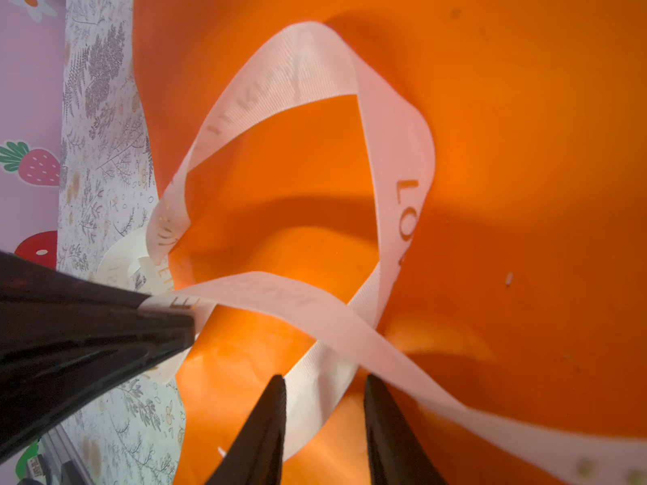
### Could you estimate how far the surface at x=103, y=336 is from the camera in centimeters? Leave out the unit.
8.0

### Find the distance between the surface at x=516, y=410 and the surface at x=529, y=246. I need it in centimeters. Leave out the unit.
3.9

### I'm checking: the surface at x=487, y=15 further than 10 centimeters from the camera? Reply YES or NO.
NO.

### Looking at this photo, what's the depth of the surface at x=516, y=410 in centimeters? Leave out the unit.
6.9

